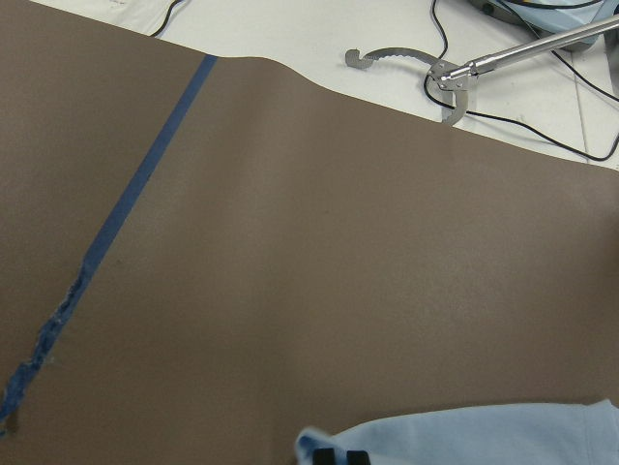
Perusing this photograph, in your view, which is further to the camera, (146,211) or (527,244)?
(527,244)

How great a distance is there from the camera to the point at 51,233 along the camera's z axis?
25.8 cm

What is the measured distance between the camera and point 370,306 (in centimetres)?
26.7

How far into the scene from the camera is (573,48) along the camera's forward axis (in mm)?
645

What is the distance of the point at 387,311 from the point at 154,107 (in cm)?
21.5

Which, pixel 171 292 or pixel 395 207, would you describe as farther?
pixel 395 207

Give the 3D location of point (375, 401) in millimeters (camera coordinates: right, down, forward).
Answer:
(35, 88, 239)

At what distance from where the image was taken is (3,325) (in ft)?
0.75

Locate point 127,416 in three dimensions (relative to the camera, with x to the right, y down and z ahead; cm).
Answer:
(-8.8, 8.7, 21.6)

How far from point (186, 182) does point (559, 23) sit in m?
0.61

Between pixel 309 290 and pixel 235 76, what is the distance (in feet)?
0.61

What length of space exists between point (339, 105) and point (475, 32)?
396 mm

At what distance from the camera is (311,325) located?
25.5 cm

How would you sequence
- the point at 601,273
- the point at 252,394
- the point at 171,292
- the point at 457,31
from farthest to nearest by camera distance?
the point at 457,31
the point at 601,273
the point at 171,292
the point at 252,394

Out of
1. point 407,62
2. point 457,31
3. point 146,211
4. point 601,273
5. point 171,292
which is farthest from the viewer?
point 457,31

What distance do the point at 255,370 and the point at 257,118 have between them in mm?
183

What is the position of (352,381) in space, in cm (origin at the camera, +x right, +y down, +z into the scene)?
(2.3, 7.9, 24.2)

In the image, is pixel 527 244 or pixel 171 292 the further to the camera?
pixel 527 244

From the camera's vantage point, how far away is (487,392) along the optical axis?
251mm

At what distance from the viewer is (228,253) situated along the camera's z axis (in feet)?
0.89

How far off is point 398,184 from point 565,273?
0.13 meters

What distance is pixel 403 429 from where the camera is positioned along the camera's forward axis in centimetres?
23.2

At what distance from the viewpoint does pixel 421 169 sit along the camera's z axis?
0.33 metres
